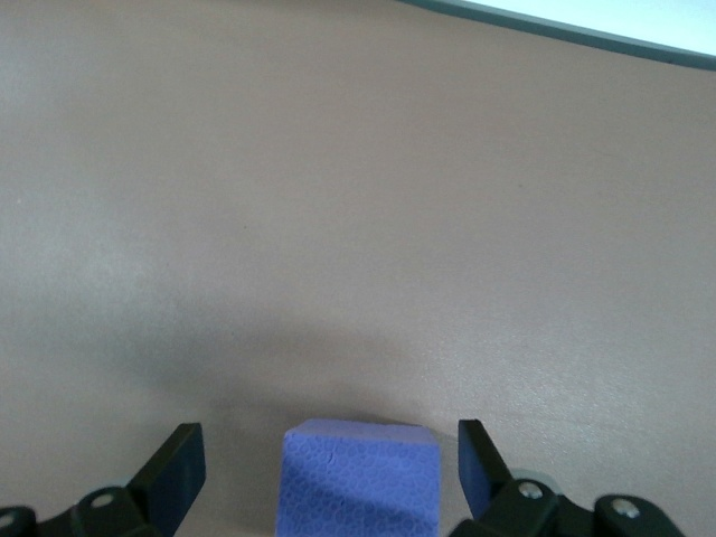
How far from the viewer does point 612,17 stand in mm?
263

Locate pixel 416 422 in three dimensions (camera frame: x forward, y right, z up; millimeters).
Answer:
(217, 28, -76)

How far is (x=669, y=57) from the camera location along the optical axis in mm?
257

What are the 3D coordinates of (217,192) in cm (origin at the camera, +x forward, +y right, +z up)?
(24.7, -8.2, 4.4)

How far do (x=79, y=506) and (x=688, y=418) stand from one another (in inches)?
10.09

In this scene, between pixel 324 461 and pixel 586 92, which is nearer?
pixel 324 461

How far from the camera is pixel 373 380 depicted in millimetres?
222

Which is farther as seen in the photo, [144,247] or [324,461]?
[144,247]

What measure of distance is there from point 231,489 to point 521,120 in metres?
0.254

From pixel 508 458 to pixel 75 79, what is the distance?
0.332 metres

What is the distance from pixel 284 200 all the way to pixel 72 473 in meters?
0.178

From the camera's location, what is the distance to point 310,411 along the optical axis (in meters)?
0.221

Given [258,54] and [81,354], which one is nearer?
[81,354]

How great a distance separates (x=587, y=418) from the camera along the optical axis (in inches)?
8.47

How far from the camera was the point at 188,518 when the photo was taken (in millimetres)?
211

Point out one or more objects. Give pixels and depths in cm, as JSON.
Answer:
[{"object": "purple block", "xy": [358, 480], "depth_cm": 15.4}]

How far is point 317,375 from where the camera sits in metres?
0.224

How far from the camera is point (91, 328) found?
23.3cm
